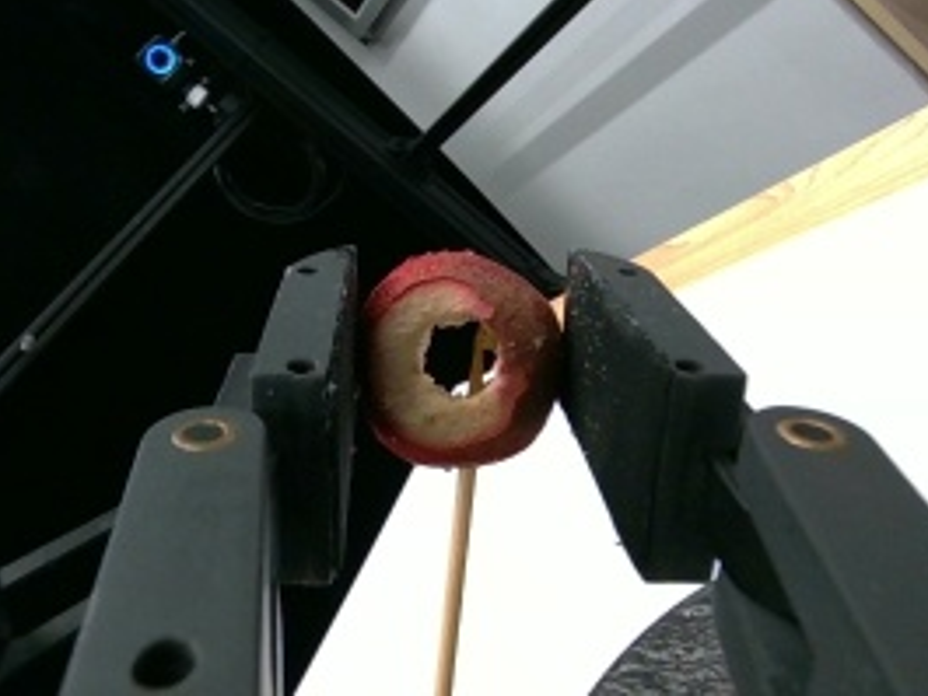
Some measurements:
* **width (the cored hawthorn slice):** 0.03 m
